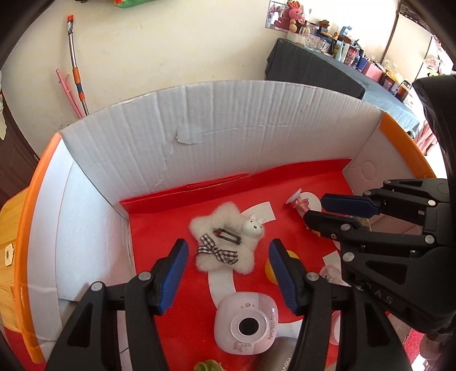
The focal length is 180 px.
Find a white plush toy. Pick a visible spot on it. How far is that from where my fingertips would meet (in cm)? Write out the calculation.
Where the fingertips would meet: pixel (228, 243), depth ≈ 13.1 cm
White plush toy: pixel (216, 252), depth ≈ 13.0 cm
Ahead = object depth - fingertip depth = 13.0 - 13.1 = -0.1 cm
Right of the fingertips ≈ -0.9 cm
Down from the fingertips ≈ 0.7 cm
Straight-line distance = √(ahead² + right² + down²) = √((-0.1)² + (-0.9)² + 0.7²) = 1.1 cm
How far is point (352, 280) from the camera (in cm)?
7.1
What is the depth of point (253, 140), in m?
0.127
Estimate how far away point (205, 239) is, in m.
0.135
